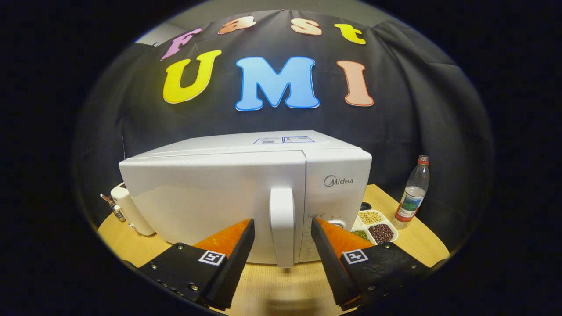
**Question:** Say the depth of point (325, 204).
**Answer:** Looks like 5.2 in.

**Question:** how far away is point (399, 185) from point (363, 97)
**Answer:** That's roughly 21.1 in.

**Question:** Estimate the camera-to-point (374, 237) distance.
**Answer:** Estimated at 9.3 in.

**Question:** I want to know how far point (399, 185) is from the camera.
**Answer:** 22.6 in, roughly.

